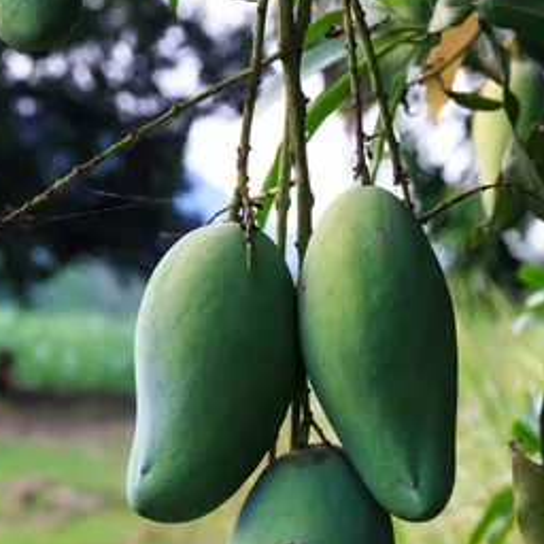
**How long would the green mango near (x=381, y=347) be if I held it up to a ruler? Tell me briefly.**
Roughly 0.128 m.

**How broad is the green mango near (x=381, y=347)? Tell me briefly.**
Just about 0.058 m.

